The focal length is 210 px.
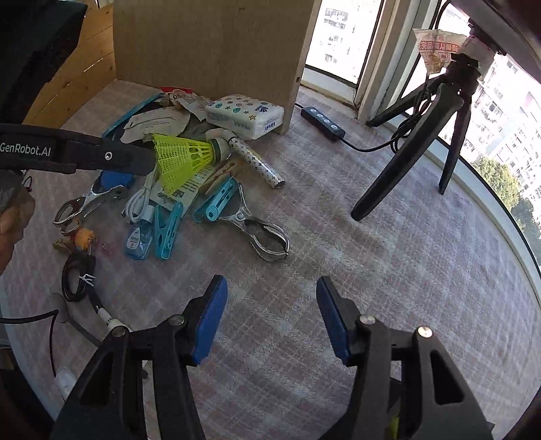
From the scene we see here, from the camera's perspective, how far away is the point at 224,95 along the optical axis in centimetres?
23.5

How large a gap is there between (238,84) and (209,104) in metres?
0.05

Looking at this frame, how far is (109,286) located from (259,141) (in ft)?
0.77

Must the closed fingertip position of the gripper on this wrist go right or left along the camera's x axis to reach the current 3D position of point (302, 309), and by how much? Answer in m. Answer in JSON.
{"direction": "right", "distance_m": 0.025}

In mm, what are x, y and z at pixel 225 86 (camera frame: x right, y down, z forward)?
(-59, -181, 224)

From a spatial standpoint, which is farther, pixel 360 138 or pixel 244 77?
pixel 360 138

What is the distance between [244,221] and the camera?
17.6 centimetres

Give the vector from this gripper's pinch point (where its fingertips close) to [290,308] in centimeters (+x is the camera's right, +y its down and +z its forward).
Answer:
(1.5, 3.3, 3.4)

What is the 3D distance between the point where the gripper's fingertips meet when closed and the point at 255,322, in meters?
0.05

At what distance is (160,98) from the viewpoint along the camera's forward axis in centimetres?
25.0

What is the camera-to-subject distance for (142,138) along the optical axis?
0.655ft

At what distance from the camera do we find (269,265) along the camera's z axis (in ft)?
0.58

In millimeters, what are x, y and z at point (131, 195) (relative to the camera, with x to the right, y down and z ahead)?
(-163, -35, 202)

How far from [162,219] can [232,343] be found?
0.13 metres

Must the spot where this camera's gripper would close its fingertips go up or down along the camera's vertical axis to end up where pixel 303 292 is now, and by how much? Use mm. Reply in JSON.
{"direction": "down", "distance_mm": 21}

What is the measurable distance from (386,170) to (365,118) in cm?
14.5

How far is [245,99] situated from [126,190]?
0.17 meters

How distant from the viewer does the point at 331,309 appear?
0.09 metres

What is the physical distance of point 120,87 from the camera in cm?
32.5

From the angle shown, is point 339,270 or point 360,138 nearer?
point 339,270

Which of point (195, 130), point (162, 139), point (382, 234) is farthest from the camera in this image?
point (195, 130)

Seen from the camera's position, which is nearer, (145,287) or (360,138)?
(145,287)

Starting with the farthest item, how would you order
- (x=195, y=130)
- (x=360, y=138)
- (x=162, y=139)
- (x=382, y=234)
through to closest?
(x=360, y=138) → (x=195, y=130) → (x=382, y=234) → (x=162, y=139)

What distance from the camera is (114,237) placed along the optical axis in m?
0.18

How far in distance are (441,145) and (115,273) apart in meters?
0.47

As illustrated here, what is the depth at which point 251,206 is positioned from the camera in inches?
7.87

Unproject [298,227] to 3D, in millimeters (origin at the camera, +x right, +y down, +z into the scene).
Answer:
(25, 2, 193)
